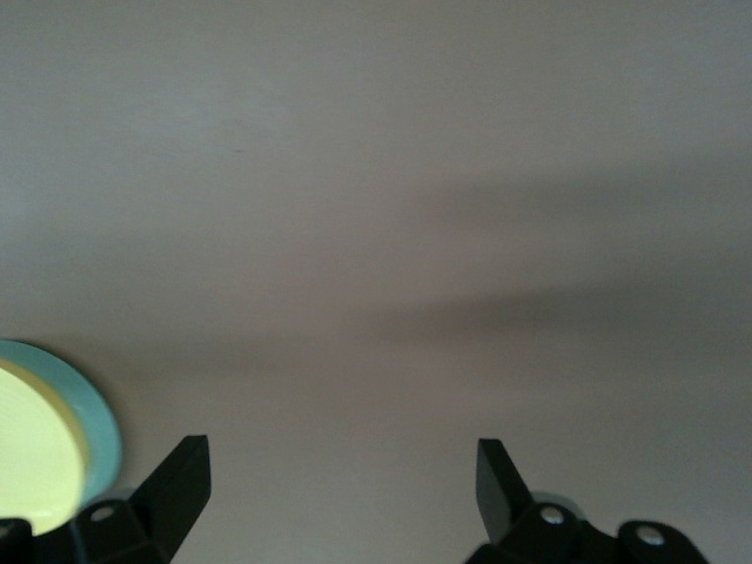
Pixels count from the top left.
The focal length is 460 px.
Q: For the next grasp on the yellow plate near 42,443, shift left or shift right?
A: Hmm, left.
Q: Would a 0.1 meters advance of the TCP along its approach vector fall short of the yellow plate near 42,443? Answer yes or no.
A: Yes
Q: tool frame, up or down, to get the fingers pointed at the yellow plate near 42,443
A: It's down.
